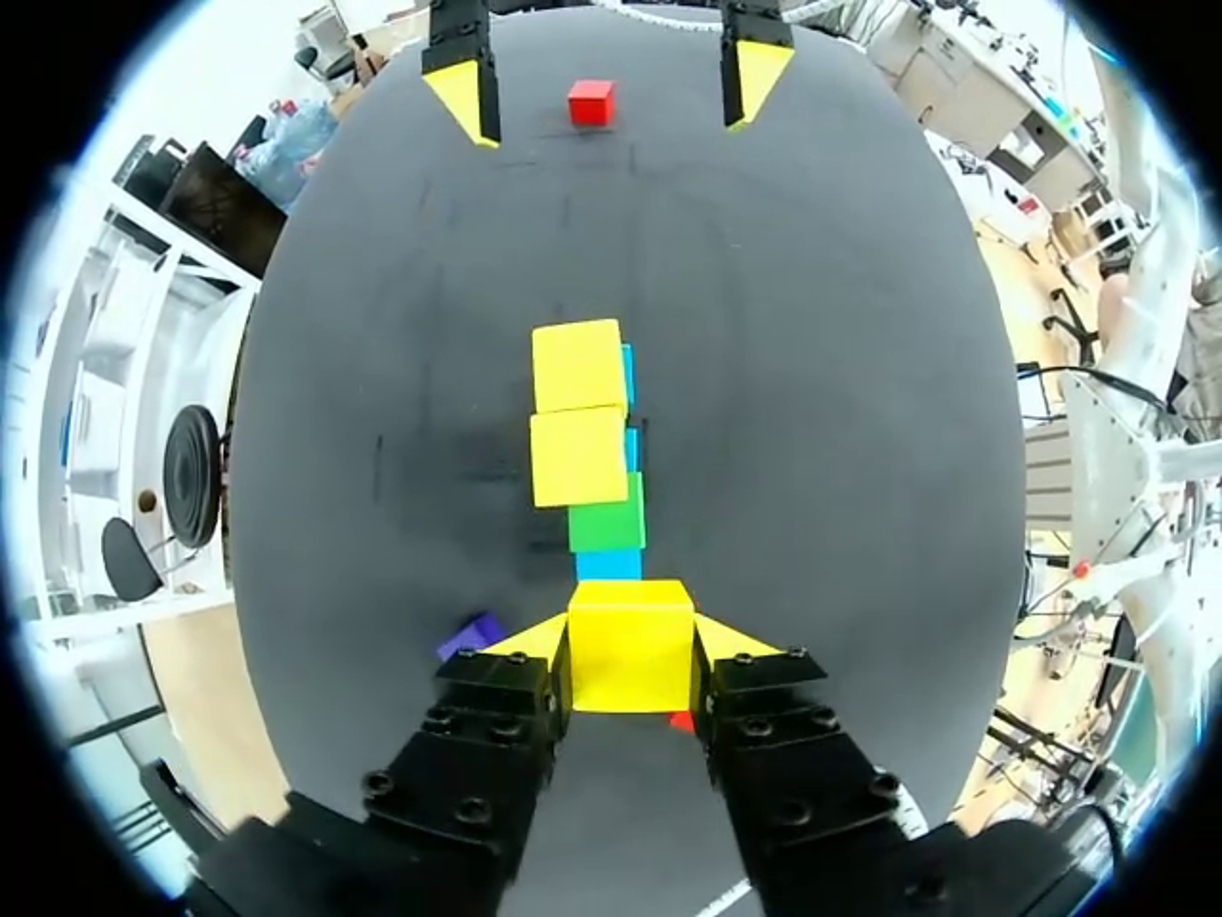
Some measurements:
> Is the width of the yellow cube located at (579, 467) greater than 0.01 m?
Yep.
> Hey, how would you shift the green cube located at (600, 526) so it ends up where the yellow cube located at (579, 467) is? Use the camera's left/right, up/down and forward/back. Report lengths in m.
Left: 0.005 m, then up: 0.023 m, then back: 0.026 m.
